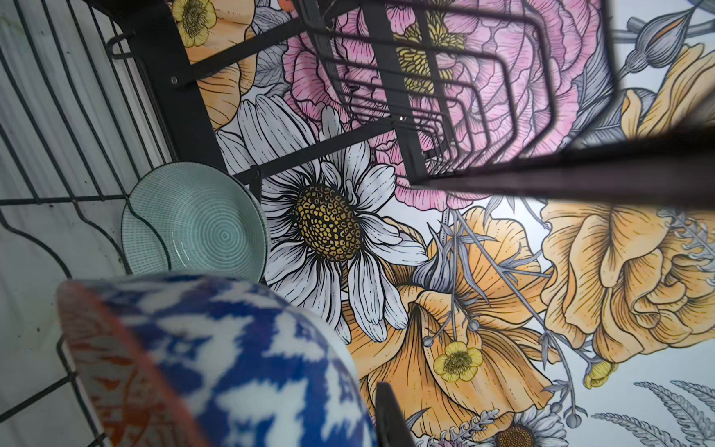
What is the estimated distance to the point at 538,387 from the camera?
36.8 cm

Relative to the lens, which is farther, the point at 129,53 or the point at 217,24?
the point at 217,24

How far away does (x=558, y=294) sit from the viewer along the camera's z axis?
35.2 centimetres

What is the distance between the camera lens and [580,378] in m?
0.362

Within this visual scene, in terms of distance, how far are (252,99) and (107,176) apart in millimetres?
199

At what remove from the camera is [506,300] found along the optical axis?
35.8 cm

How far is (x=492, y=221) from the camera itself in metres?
0.348

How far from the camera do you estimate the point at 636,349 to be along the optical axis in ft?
1.156

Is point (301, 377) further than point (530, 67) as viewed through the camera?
No

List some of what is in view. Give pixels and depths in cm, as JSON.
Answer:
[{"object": "teal bowl", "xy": [195, 229], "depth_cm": 22.6}, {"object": "tilted orange-and-blue bowl", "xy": [226, 364], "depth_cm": 4.6}]

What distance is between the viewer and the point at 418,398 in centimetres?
38.3

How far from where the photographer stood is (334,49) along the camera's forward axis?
341 mm

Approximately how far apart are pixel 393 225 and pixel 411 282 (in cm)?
7.6

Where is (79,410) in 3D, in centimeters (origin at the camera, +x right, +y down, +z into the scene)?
(-15.0, 9.4, 14.1)

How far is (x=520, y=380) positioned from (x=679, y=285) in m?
0.222

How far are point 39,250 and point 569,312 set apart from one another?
50.5 centimetres

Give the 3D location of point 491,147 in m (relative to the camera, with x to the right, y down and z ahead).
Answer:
(0.162, -0.085, 0.339)

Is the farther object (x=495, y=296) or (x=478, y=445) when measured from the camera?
(x=478, y=445)
